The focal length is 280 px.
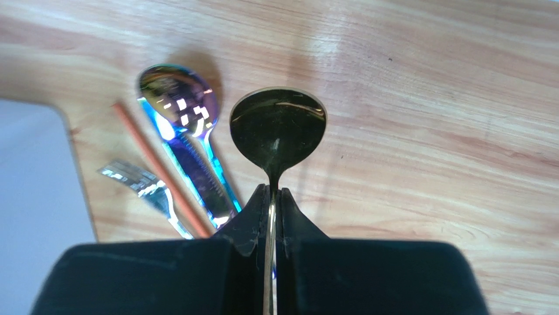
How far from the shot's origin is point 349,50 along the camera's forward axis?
159mm

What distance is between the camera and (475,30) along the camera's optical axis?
153 millimetres

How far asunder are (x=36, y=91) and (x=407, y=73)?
0.750 feet

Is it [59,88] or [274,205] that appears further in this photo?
[59,88]

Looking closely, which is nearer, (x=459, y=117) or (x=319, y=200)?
(x=459, y=117)

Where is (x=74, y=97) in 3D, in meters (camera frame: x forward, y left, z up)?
(0.177, 0.128, 0.037)

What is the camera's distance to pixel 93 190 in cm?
21.7

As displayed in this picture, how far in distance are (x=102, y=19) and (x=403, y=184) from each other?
8.63 inches

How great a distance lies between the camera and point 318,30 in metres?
0.154

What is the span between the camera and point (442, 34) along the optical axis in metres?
0.154

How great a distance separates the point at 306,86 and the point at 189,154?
3.60 inches

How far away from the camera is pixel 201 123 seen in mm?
173

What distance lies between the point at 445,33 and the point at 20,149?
24.3cm

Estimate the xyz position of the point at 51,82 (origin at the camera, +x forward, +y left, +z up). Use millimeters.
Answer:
(172, 139, 46)

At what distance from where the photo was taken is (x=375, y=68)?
164 millimetres

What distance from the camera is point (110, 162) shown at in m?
0.203

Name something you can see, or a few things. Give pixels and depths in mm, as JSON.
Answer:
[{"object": "iridescent spoon", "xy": [178, 98], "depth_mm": 156}, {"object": "table", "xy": [433, 98], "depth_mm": 173}, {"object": "orange-brown stick", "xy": [157, 167], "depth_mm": 202}, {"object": "gold spoon", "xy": [277, 126], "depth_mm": 133}, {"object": "fork", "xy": [134, 176], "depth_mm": 208}]

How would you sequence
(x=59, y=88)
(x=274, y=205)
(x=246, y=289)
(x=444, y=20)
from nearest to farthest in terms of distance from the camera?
1. (x=246, y=289)
2. (x=274, y=205)
3. (x=444, y=20)
4. (x=59, y=88)
